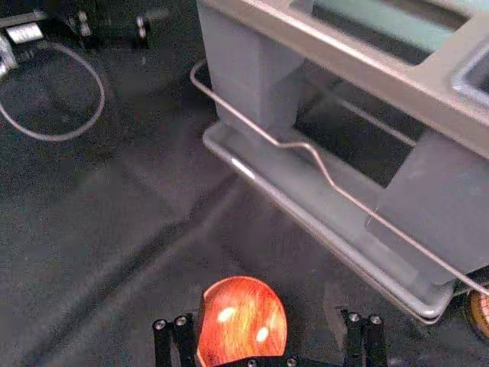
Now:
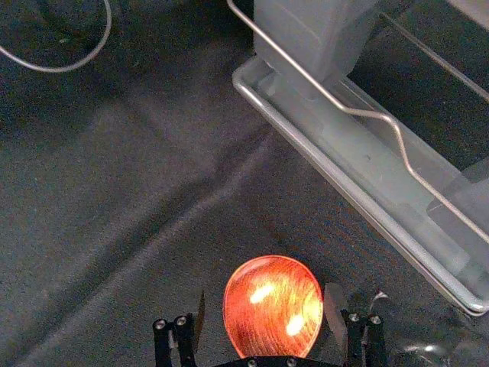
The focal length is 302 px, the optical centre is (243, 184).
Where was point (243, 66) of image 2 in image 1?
[211, 127]
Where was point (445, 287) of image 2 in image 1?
[395, 296]
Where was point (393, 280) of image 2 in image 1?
[352, 297]
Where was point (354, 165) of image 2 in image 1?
[308, 199]
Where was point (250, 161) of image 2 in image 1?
[220, 204]
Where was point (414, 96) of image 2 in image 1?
[353, 143]
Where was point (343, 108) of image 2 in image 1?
[278, 144]
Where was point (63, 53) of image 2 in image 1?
[64, 128]
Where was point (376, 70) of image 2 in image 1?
[320, 126]
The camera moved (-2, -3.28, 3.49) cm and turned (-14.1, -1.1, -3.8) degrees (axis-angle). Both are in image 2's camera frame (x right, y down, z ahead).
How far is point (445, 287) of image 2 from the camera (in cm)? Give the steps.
In image 1: (395, 296)
Lens distortion: small
With the camera's turn undone = (395, 296) rotated by (14.1, 1.1, 3.8) degrees = (388, 227)
Shift in y = 227 − 287 = -60 px
Pixels from centre = 227 − 184 = 43 px
Depth = (focal length × move down − pixels from centre × move ahead) / shift = (302 × (-3.28) − 43 × 3.49) / (-60) = (-990.56 − 150.07) / (-60) = -1140.63 / (-60) = 19.0 cm
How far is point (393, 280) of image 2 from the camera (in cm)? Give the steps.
In image 1: (352, 297)
Lens distortion: small
With the camera's turn undone = (352, 297) rotated by (14.1, 1.1, 3.8) degrees = (347, 225)
Shift in y = 225 − 280 = -55 px
Pixels from centre = 225 − 184 = 41 px
Depth = (focal length × move down − pixels from centre × move ahead) / shift = (302 × (-3.28) − 41 × 3.49) / (-55) = (-990.56 − 143.09) / (-55) = -1133.65 / (-55) = 20.6 cm
